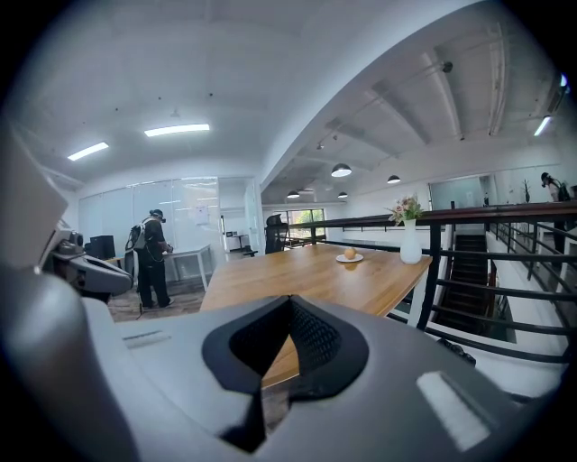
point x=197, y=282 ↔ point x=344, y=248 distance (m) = 3.08
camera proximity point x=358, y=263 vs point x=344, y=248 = point x=358, y=263
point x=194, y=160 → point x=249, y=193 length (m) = 1.80
